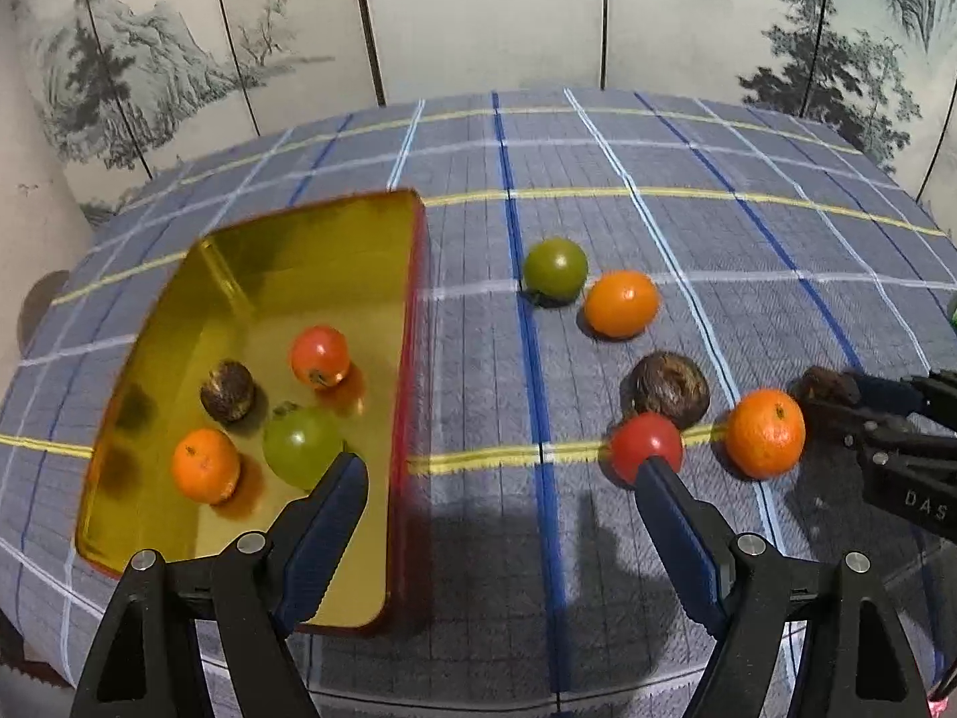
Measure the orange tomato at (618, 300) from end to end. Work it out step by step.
True size ~ 3.4 cm
Edges: (597, 280), (645, 327)
Apparent size = sqrt((645 - 597)**2 + (327 - 280)**2) = 67 px
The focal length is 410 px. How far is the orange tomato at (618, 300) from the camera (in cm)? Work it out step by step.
Distance from the camera = focal length * true size / apparent size = 410 * 3.4 / 67 = 20.8 cm
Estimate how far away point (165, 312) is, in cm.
19.9
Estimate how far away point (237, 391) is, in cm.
18.8
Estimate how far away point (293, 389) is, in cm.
20.8
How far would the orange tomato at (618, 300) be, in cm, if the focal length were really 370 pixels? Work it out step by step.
Distance from the camera = focal length * true size / apparent size = 370 * 3.4 / 67 = 18.8 cm
